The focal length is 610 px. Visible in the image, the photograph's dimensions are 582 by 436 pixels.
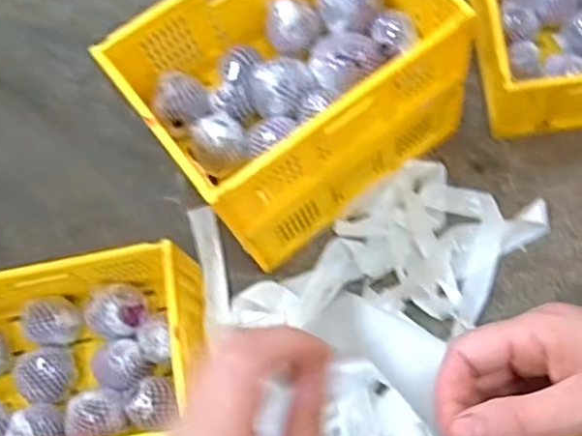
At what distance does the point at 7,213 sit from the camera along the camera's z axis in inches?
63.67

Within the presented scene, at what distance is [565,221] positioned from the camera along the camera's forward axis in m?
1.375

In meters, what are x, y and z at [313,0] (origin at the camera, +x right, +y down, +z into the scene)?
(0.061, -0.458, 1.361)

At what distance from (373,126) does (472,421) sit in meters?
1.033

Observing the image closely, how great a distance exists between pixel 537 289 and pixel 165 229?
909 millimetres

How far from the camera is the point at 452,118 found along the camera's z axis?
1.464 meters

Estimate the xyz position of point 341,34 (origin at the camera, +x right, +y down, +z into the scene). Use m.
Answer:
(0.118, -0.382, 1.328)

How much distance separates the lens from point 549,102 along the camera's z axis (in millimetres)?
1370

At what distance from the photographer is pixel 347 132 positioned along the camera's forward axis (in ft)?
3.908

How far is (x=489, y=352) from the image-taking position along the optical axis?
253mm

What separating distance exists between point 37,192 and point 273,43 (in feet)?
2.253

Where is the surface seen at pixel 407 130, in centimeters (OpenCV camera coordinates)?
(27.0, -19.2, 137.2)

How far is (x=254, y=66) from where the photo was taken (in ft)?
4.329

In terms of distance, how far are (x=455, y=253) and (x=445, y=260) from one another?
3.4 centimetres

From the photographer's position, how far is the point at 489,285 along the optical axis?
4.345 ft

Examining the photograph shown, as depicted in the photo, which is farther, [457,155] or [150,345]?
[457,155]

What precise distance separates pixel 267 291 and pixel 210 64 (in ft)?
1.666

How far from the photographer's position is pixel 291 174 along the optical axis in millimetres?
1197

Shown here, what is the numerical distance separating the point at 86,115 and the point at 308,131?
776 millimetres

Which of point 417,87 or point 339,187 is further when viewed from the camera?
point 339,187
